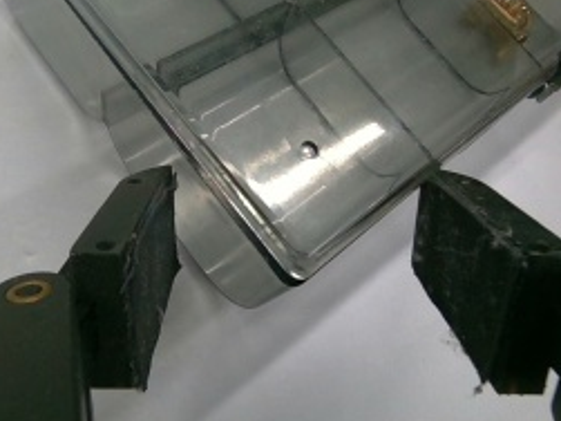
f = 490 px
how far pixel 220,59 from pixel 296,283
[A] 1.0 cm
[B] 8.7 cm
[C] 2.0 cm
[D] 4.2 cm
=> B
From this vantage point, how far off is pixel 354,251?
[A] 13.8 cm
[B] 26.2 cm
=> A
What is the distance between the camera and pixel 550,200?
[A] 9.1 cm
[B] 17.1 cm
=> B
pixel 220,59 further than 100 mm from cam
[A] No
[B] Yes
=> B
